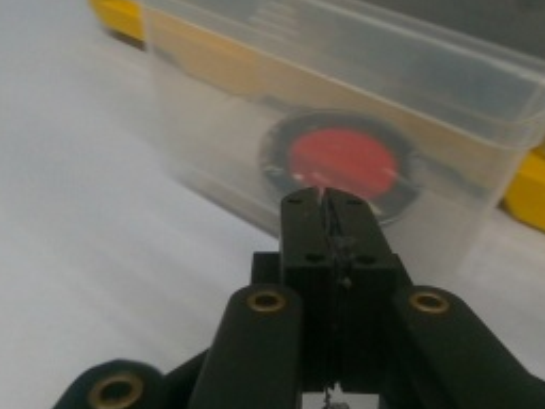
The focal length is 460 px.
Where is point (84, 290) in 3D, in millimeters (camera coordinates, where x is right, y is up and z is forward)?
(-66, -30, 163)

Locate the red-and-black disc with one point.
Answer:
[343, 162]

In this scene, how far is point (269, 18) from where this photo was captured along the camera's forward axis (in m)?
0.11

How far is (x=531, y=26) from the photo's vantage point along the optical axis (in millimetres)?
164

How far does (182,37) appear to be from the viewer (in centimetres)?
13.2

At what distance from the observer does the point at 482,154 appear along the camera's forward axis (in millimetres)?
109

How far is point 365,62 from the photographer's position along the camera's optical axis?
0.10m

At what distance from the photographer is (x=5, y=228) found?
0.18 metres

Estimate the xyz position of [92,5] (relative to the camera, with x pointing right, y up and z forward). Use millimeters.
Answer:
(-110, 122, 281)

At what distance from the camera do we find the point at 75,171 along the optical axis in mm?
205

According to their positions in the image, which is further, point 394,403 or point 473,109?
point 473,109

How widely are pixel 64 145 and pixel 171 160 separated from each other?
0.168 ft

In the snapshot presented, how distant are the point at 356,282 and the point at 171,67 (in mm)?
100

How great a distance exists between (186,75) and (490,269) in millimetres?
135

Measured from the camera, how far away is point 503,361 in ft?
0.19

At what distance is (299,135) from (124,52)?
0.619 ft

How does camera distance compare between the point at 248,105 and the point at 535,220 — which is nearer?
the point at 248,105

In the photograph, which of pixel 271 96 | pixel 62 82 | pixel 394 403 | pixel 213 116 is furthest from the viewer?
pixel 62 82
